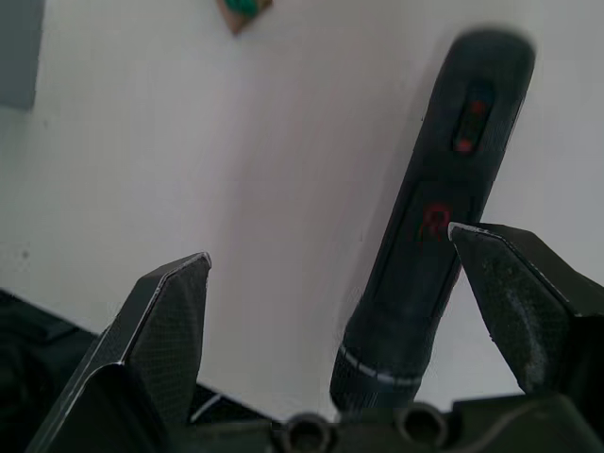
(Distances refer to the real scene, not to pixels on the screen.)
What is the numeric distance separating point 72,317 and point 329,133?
0.666ft

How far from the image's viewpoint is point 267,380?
0.675 feet

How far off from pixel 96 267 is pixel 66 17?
0.149 m

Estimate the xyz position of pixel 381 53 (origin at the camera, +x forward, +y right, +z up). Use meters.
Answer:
(0.169, 0.037, 0.080)

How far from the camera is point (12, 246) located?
0.243m

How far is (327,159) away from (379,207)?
35 mm

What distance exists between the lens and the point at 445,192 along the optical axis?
5.58 inches

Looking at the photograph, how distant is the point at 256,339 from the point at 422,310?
9.7 centimetres

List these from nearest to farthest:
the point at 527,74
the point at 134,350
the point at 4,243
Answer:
1. the point at 134,350
2. the point at 527,74
3. the point at 4,243

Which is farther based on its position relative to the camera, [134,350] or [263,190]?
[263,190]

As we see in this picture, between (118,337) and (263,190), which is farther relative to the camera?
(263,190)

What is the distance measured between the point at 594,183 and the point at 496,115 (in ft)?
0.178

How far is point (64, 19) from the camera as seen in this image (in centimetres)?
21.2

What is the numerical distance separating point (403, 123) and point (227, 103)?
0.090m

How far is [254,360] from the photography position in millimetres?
206

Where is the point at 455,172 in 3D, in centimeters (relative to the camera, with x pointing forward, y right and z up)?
(14.0, 5.9, 2.0)

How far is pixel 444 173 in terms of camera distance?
0.463 ft

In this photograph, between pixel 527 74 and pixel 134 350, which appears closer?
pixel 134 350

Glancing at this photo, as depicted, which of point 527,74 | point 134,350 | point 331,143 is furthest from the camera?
point 331,143

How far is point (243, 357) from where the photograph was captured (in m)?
0.208

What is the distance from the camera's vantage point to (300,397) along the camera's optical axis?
20.2cm

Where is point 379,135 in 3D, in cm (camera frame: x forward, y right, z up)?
(17.4, 3.7, 4.3)

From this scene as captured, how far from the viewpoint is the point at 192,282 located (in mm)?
91
